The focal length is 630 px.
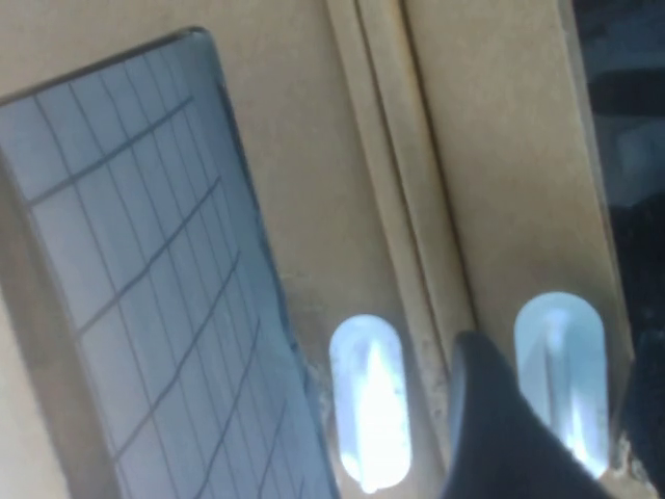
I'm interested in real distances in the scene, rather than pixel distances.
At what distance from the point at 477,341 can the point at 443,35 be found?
0.06 metres

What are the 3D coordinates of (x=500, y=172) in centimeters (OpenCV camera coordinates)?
(3.4, -1.6, 12.2)

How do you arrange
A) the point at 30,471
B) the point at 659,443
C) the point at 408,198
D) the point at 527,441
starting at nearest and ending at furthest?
the point at 527,441 < the point at 659,443 < the point at 408,198 < the point at 30,471

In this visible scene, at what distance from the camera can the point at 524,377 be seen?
12.4 centimetres

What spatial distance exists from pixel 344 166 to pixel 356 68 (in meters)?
0.02

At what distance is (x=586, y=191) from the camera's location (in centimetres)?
11.7

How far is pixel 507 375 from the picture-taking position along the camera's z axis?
9.4cm

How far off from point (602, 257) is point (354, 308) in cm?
5.0

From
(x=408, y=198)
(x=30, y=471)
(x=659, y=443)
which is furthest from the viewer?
(x=30, y=471)

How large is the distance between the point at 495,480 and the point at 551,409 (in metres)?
0.06

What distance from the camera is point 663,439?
0.11 meters

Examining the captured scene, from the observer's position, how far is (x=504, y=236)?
124 mm

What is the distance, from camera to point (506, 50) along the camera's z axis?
116mm

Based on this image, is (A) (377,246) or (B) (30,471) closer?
(A) (377,246)

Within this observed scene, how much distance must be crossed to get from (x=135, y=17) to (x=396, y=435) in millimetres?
108

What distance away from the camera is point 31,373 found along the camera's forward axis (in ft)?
0.56

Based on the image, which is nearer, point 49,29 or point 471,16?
point 471,16

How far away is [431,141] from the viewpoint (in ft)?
0.41

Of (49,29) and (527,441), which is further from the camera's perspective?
(49,29)

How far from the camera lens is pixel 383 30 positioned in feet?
0.40

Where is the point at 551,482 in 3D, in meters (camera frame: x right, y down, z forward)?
(0.023, 0.023, 0.063)

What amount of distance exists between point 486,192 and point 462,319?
27 mm

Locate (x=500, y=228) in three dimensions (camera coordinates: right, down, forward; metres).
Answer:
(0.035, -0.006, 0.124)
